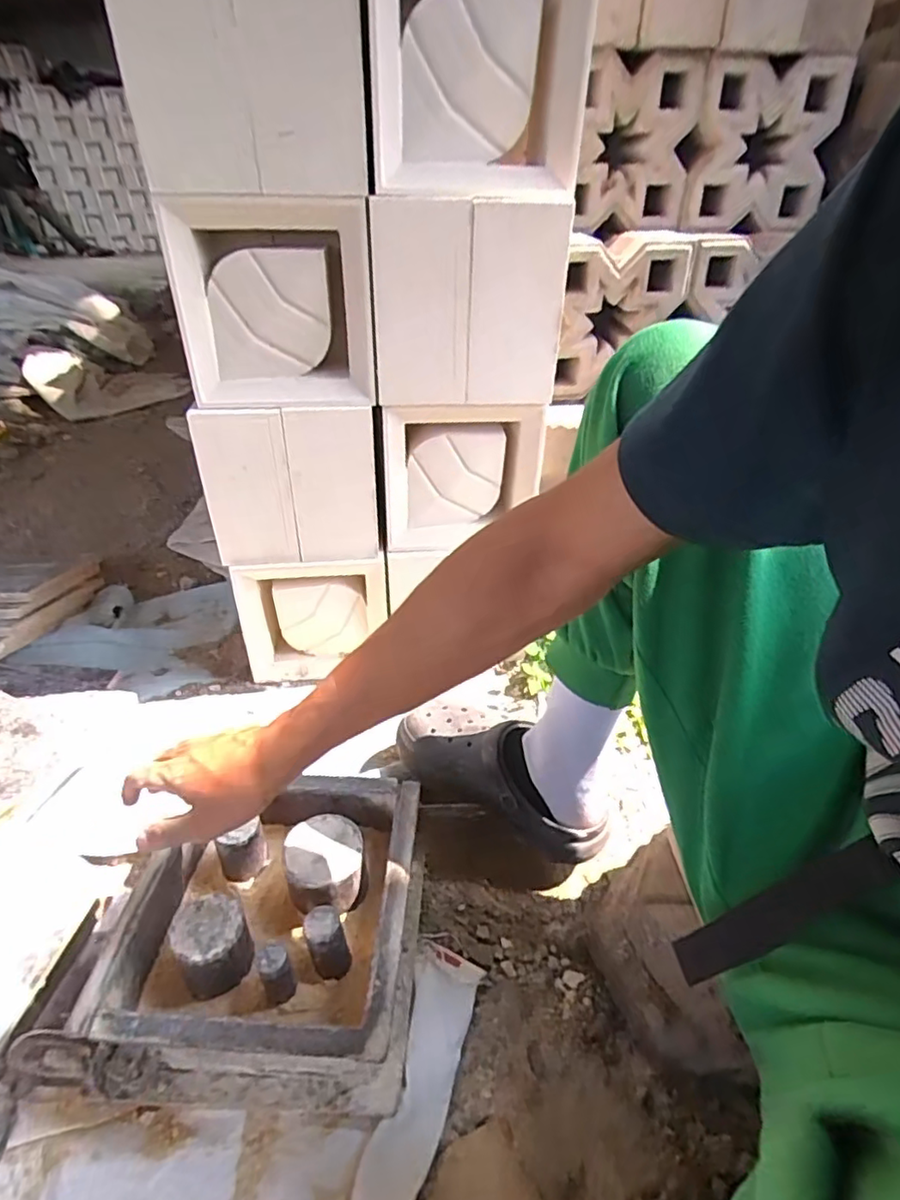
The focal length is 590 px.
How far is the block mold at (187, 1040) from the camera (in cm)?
54.3
